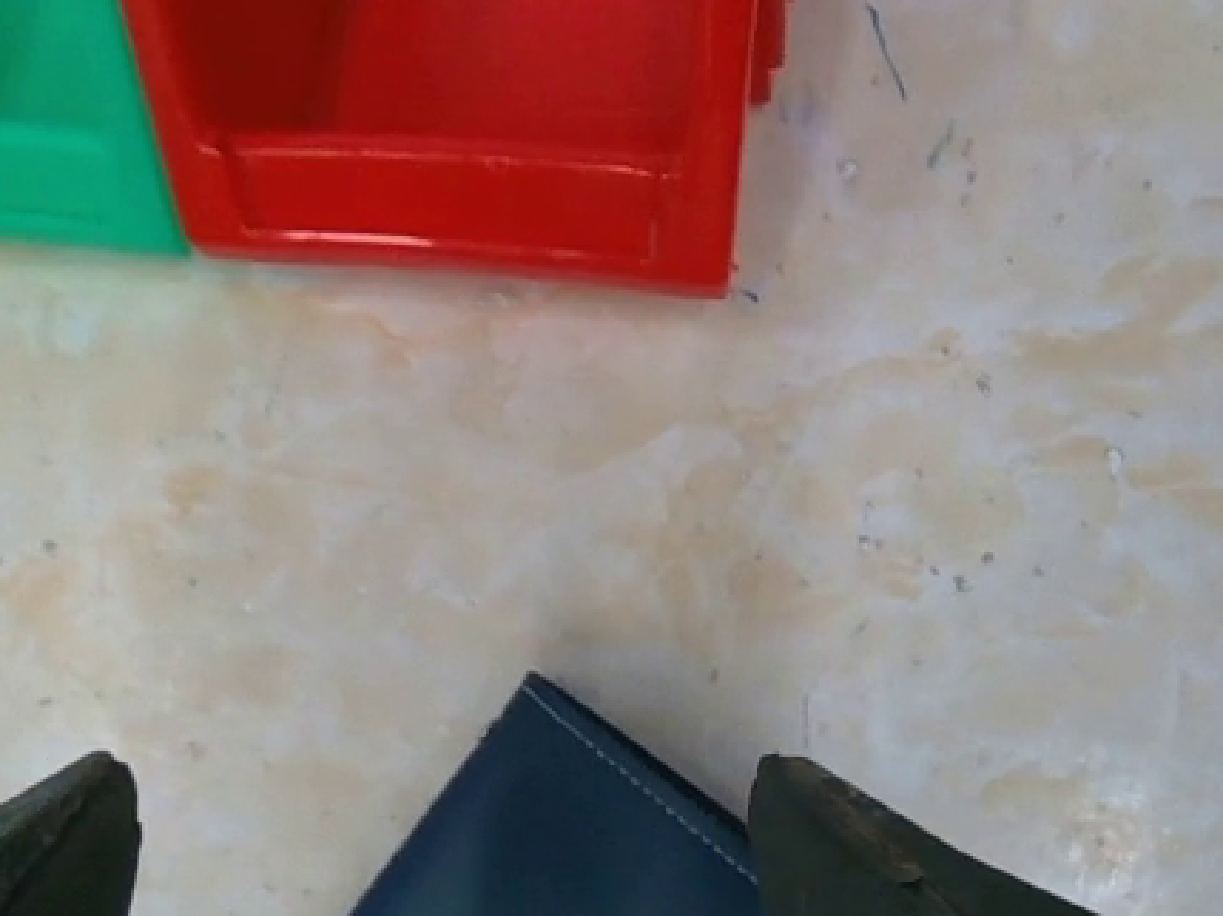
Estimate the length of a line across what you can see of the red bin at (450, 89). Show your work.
True size ≈ 11.8 cm
Edges: (152, 106), (746, 106)
Size in the image = 746 − 152 = 594 px
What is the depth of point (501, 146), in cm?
24.1
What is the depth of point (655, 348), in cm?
27.7
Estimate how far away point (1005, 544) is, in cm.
25.5
